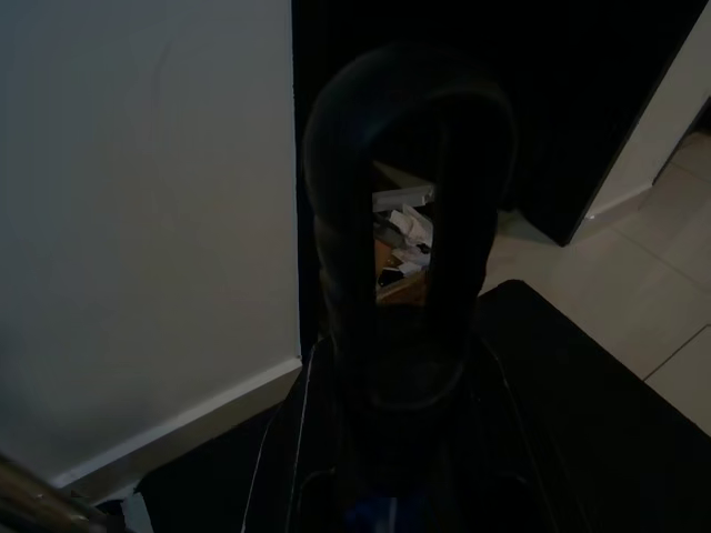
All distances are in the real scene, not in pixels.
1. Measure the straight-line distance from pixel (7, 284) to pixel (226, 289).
218 mm
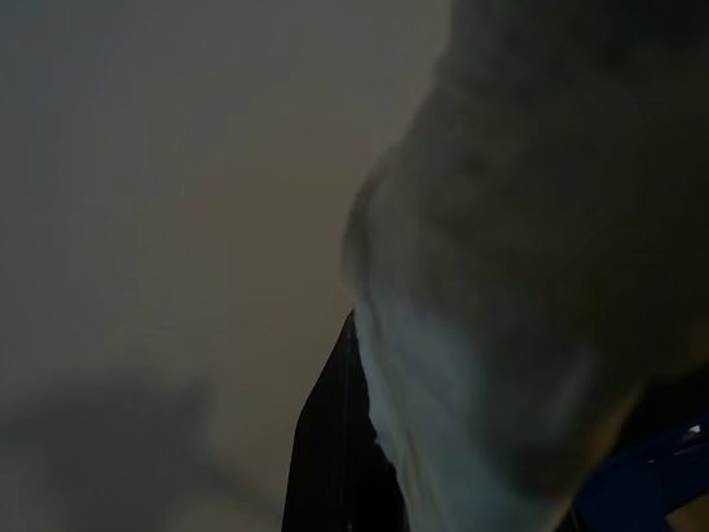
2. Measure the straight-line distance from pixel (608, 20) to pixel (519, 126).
20 mm
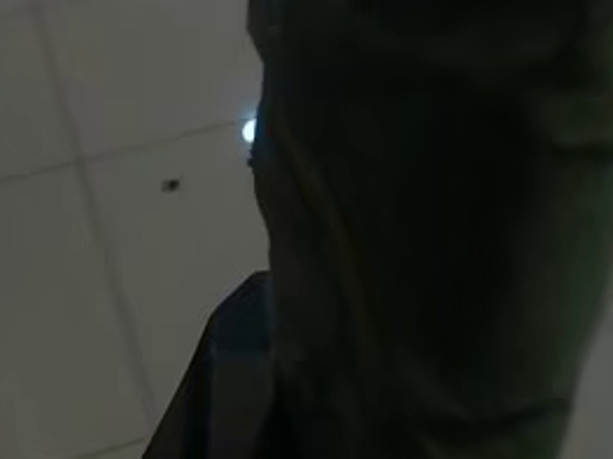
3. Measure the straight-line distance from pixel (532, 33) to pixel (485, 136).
6 mm
